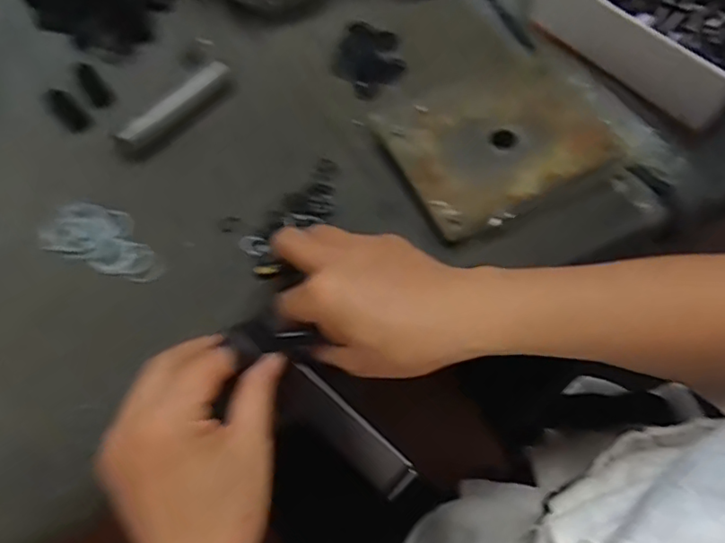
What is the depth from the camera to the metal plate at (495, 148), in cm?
44.2
